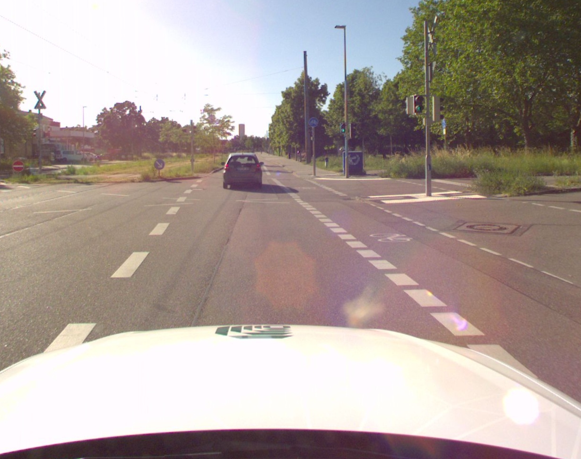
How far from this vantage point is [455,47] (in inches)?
1255

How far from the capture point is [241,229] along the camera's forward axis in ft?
30.1

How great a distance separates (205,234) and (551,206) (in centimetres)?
828

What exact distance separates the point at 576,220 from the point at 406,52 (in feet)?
111

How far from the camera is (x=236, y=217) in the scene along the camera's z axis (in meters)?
10.9

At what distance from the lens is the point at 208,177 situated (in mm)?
27422

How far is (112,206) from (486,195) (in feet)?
36.5

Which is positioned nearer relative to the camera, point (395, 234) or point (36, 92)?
point (395, 234)

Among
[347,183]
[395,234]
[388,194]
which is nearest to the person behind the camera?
[395,234]

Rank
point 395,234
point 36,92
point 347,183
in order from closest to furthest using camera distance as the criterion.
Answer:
point 395,234 → point 347,183 → point 36,92

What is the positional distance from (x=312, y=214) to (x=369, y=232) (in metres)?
2.76

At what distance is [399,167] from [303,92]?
33142 millimetres

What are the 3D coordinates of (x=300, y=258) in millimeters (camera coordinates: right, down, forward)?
(115, 385, 6758)

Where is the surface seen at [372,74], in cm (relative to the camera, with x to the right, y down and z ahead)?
(1005, -1884, 5552)

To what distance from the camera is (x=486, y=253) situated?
7028mm

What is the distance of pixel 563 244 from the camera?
754 centimetres

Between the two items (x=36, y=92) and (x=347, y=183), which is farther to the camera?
(x=36, y=92)

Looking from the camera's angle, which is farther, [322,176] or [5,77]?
[5,77]

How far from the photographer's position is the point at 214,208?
12641 millimetres

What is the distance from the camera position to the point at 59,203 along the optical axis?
45.0 feet

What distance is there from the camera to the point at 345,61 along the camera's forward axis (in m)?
25.6

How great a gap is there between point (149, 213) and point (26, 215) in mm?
3137

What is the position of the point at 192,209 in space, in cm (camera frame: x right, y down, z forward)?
(-273, -55, 1244)
